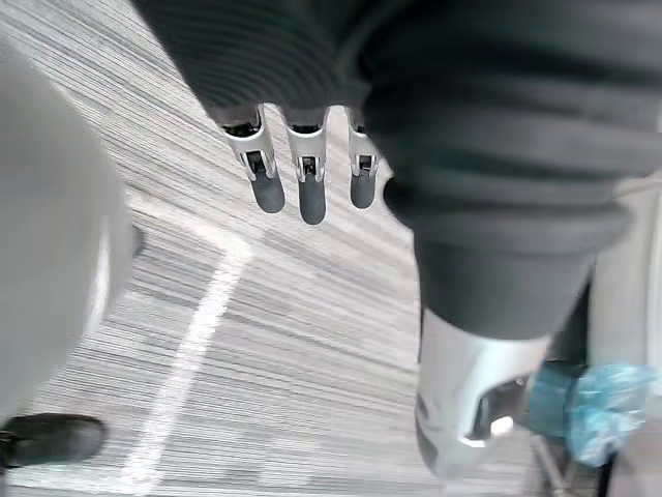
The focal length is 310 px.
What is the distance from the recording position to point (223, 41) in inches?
2.64

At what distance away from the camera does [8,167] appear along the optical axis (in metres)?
0.14

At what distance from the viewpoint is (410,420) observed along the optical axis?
75.2 centimetres

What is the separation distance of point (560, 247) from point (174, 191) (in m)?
0.55

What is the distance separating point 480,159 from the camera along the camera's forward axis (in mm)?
57

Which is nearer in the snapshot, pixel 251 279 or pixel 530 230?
pixel 530 230

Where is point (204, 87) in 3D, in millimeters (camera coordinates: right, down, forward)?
(-37, -46, 85)

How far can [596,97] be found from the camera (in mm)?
49

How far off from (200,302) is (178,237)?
0.367 ft

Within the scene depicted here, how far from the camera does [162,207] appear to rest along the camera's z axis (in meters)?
0.49

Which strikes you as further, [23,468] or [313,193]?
[23,468]

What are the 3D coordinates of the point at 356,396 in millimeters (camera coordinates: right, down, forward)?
(34, 300, 675)

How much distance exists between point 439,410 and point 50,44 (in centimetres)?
63.9

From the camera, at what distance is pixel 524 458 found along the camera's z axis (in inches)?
39.84

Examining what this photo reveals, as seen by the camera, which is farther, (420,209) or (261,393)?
(261,393)

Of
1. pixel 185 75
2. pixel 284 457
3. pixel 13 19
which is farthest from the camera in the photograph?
pixel 284 457

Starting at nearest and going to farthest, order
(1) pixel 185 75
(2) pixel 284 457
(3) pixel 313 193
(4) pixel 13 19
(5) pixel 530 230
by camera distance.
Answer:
(5) pixel 530 230
(1) pixel 185 75
(3) pixel 313 193
(4) pixel 13 19
(2) pixel 284 457

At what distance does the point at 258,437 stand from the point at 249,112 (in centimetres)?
60.9

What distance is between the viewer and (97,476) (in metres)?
0.45

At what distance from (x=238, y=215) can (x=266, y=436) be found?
40.6 cm

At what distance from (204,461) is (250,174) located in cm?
56.5

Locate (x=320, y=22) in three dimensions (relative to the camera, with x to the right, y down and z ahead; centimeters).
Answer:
(-0.4, -4.3, 5.8)

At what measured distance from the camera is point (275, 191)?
0.537 ft
